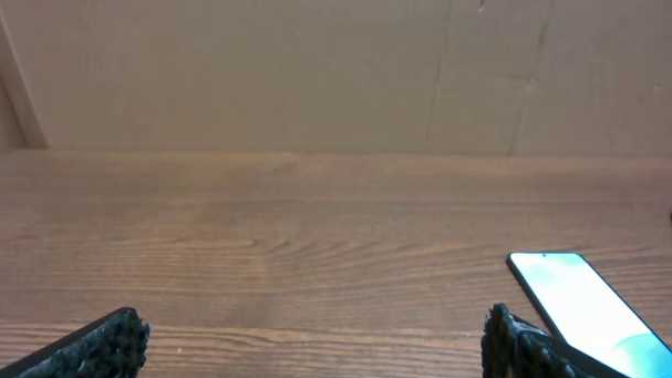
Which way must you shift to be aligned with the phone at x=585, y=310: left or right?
Right.
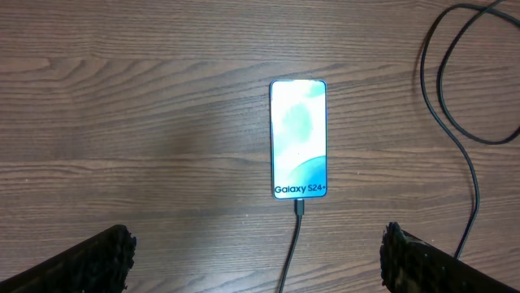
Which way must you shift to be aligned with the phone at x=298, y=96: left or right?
Right.
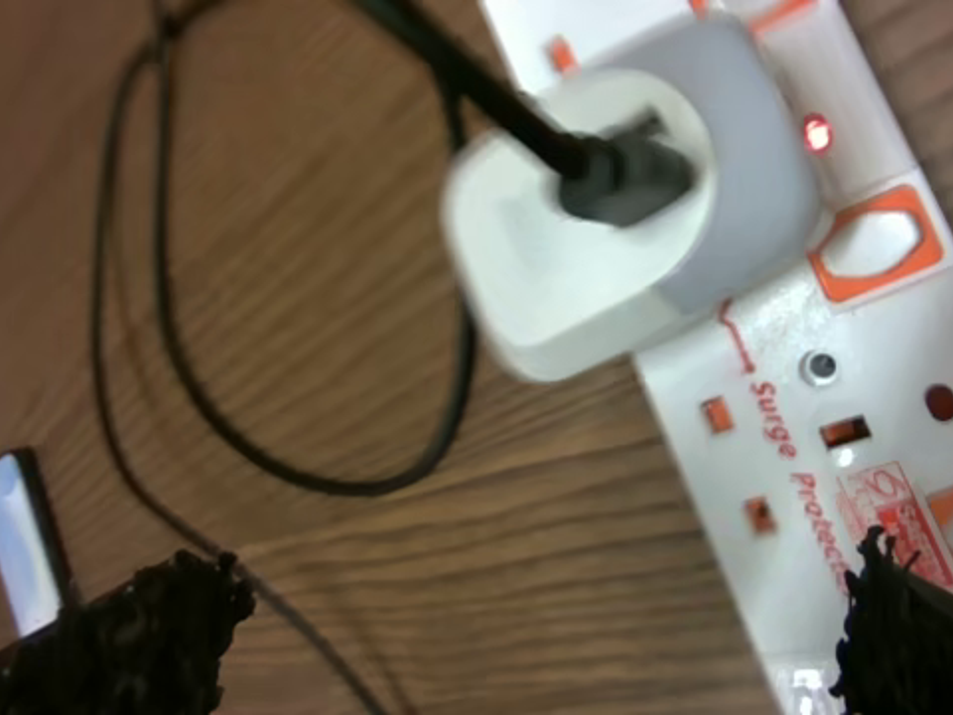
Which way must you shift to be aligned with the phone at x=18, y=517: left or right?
Left.
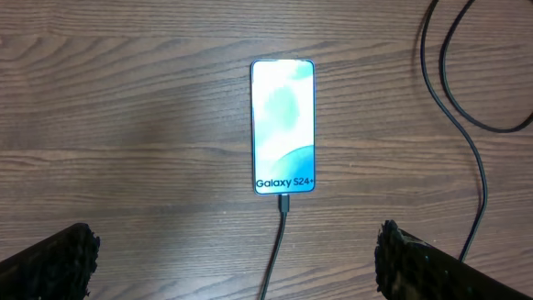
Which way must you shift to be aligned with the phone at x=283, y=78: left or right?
Right.
